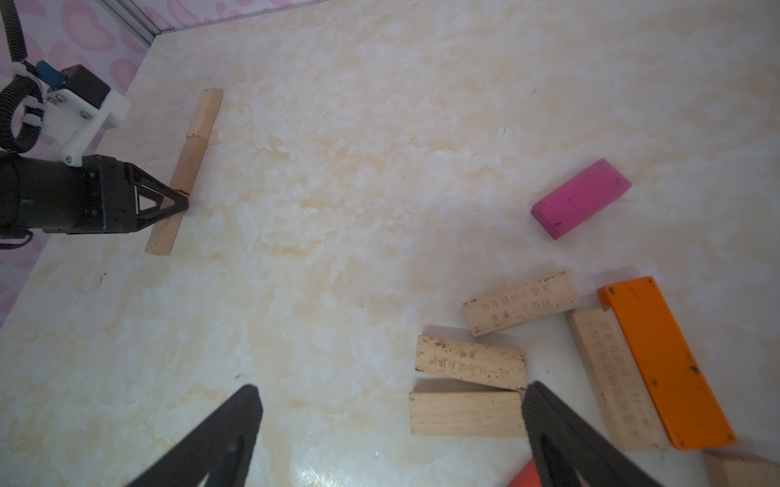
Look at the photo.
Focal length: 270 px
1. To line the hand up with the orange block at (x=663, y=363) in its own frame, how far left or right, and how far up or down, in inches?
6.5 in to the right; 1.8 in down.
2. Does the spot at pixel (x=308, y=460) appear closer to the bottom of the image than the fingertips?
Yes.
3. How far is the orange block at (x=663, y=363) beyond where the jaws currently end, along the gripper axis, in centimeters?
5.6 cm.
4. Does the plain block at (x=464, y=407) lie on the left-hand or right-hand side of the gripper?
Right.
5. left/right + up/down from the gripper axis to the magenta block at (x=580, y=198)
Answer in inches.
5.6 in to the right; 1.0 in up.
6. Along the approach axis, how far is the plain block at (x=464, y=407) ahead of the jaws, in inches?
2.3 in.
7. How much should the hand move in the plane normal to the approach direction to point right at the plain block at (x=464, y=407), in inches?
2.1 in to the right; 3.5 in down.
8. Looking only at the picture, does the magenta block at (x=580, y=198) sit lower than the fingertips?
No.
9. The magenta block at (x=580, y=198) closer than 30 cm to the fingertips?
Yes.
